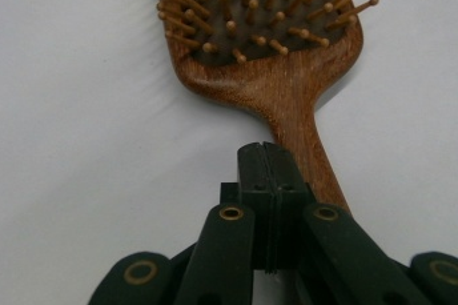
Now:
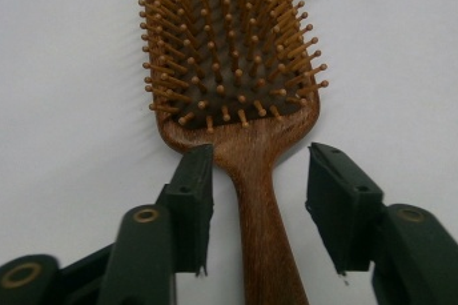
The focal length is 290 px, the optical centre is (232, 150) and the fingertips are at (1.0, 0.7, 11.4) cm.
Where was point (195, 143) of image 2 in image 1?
[220, 82]
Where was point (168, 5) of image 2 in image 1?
out of view
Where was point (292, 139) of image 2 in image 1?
[334, 73]
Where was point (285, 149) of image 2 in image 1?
[328, 85]
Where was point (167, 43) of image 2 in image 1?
out of view
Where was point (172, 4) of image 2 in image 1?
out of view
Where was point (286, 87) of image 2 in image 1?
[326, 10]
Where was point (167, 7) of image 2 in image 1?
out of view
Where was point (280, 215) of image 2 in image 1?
[327, 157]
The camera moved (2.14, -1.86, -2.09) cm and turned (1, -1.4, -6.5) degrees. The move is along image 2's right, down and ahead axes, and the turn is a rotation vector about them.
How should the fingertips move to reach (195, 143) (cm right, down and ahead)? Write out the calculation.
In image 1: (220, 82)
Lens distortion: small
Corrected for the turn = (220, 82) rotated by (-1, 1.4, 6.5) degrees = (235, 87)
Disparity in y = 87 - 143 = -56 px
Pixels from centre = 87 - 150 = -63 px
Depth = (focal length · move down - pixels from centre · move ahead) / disparity = (290 · (-1.86) - (-63) · (-2.09)) / (-56) = (-539.4 - 131.67) / (-56) = -671.07 / (-56) = 12.0 cm
Right of the camera = (x - centre x) · depth / focal length = (195 - 232) · 12.0 / 290 = -1.5 cm
Down from the camera = (y - centre y) · depth / focal length = (143 - 150) · 12.0 / 290 = -0.3 cm
From the fingertips = (right, down, depth) - fingertips = (-1.5, -0.3, 12.0) - (1.0, 0.7, 11.4) = (-2.5, -1.0, 0.6) cm
Would the fingertips close on that exact spot? maybe
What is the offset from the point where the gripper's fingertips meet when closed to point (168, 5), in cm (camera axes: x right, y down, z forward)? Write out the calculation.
In image 1: out of view, so can't triangulate
Estimated depth ≈ 13.1 cm
Right of the camera = (x - centre x) · depth / focal length = (168 - 232) · 13.1 / 290 = -2.9 cm
Down from the camera = (y - centre y) · depth / focal length = (5 - 150) · 13.1 / 290 = -6.5 cm
From the fingertips = (right, down, depth) - fingertips = (-2.9, -6.5, 13.1) - (1.0, 0.7, 11.4) = (-3.9, -7.2, 1.7) cm
Would the fingertips close on that exact spot? no
